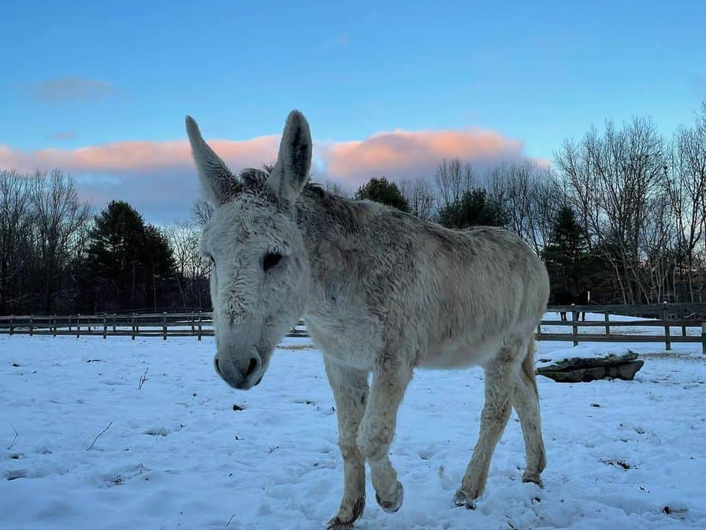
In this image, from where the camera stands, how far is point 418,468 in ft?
14.5

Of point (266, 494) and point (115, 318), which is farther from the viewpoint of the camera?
point (115, 318)

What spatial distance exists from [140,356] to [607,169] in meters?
33.9

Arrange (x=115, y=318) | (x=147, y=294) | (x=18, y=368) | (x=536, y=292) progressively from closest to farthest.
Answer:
(x=536, y=292) → (x=18, y=368) → (x=115, y=318) → (x=147, y=294)

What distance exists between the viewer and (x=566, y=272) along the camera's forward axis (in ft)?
122

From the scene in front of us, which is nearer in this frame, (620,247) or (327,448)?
(327,448)

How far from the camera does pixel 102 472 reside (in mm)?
3913

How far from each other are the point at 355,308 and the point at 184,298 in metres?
52.6

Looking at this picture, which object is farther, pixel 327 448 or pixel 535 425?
pixel 327 448

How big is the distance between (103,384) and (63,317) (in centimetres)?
2060

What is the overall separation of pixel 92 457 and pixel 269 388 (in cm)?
418

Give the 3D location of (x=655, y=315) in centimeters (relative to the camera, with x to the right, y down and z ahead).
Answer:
(2052, 345, 3227)

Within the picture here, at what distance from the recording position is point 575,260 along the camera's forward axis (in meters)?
37.2

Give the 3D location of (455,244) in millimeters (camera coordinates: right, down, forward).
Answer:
(788, -162, 3654)

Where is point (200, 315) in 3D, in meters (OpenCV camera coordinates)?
(-7.37, 2.41, 22.49)

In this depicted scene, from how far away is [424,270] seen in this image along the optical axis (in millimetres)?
3179

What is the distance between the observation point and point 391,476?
109 inches

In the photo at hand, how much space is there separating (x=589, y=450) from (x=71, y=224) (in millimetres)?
51585

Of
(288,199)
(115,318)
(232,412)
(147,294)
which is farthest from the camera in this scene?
(147,294)

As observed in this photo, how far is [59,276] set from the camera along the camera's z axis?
4485 cm

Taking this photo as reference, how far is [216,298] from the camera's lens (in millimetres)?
2386

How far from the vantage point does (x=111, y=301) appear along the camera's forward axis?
47984mm

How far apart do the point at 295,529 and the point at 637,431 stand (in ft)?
15.8
